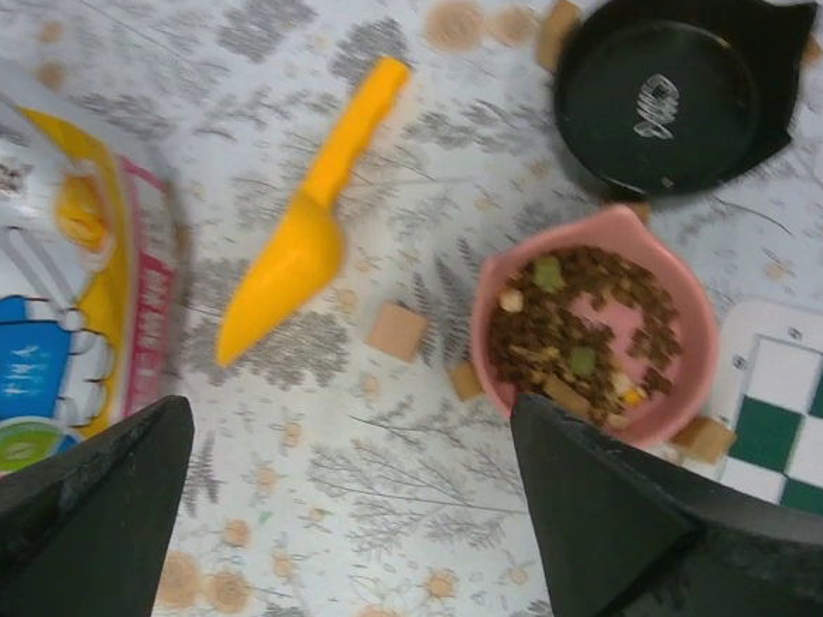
the yellow scoop distance from viewpoint ... 14.5 inches
the yellow scoop sideways distance from gripper ... 1.3 inches to the left
the black cat-shaped bowl at pixel (x=679, y=65) left/right of gripper ... right
the black cat-shaped bowl at pixel (x=679, y=65) camera distance ... 14.3 inches
the pink bowl at pixel (x=611, y=230) sideways correction ... 5.5 inches to the right
